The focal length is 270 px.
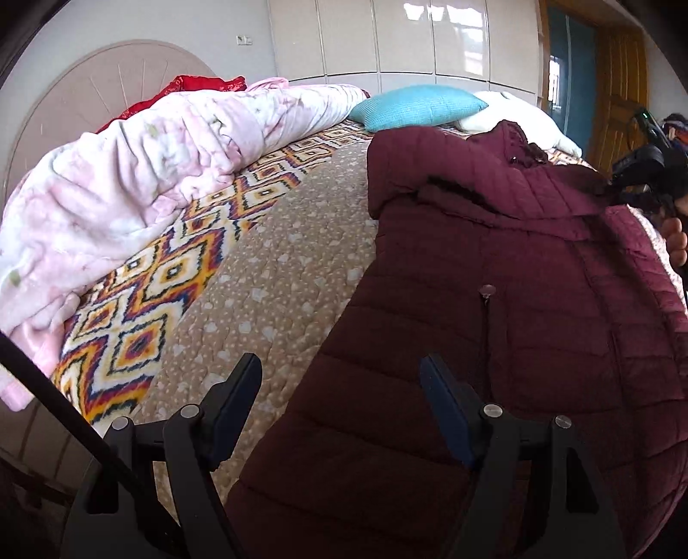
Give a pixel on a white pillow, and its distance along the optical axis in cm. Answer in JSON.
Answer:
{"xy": [520, 112], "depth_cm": 60.3}

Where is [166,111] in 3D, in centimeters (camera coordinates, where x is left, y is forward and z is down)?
(37.2, 36.8, -37.1)

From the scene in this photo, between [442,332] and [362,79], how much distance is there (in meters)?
2.202

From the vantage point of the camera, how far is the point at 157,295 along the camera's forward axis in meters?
0.279

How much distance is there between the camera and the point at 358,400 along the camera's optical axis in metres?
0.145

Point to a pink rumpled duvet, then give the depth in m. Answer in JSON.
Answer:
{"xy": [129, 172], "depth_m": 0.330}

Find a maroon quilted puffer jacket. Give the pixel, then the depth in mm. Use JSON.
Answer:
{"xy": [495, 310], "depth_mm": 193}

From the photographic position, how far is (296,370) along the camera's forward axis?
191 millimetres

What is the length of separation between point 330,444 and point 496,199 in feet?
0.973

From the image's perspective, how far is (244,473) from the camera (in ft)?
0.382

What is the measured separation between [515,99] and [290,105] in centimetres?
79.7

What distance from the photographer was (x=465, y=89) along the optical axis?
1.436m

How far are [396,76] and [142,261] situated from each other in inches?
82.93

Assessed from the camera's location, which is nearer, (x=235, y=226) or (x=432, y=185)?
(x=432, y=185)

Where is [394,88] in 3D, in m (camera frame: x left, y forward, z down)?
(-0.407, 1.604, -1.552)

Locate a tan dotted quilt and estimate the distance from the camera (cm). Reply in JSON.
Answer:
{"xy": [267, 275], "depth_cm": 27.1}

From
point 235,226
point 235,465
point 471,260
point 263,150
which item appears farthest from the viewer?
point 263,150

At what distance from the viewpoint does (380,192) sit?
31.7 centimetres

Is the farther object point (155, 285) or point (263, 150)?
point (263, 150)

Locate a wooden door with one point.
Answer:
[619, 86]

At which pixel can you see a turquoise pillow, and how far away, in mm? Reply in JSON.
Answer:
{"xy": [417, 105], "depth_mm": 660}

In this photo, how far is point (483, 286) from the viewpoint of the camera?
0.701 feet

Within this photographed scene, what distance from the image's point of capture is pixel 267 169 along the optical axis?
580 millimetres
